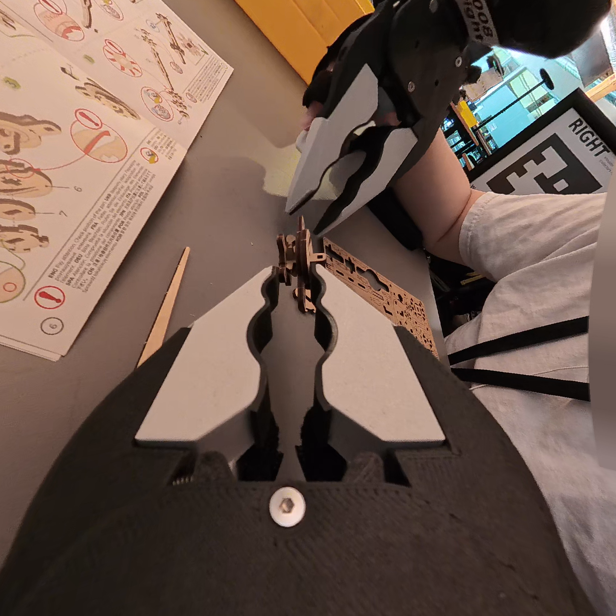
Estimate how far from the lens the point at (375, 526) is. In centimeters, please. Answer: 5.0 centimeters
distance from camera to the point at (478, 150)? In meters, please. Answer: 4.094 meters
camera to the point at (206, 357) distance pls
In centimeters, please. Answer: 8.4 centimeters
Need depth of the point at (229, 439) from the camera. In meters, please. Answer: 0.069 meters
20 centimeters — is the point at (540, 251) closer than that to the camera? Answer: No
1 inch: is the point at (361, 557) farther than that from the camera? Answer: Yes
